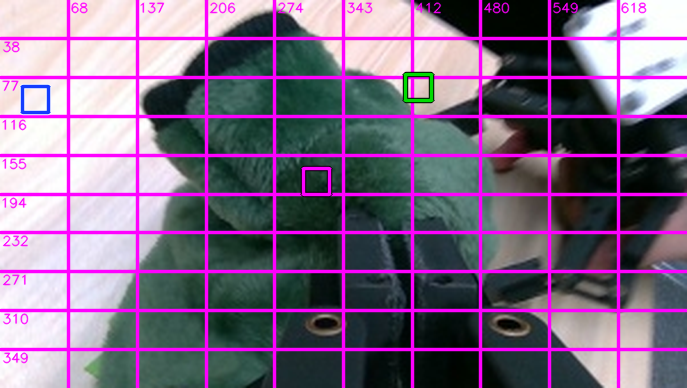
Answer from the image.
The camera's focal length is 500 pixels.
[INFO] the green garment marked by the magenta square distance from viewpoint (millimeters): 125
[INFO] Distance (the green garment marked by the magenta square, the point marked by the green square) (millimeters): 230
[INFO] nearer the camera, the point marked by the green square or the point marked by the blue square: point marked by the blue square
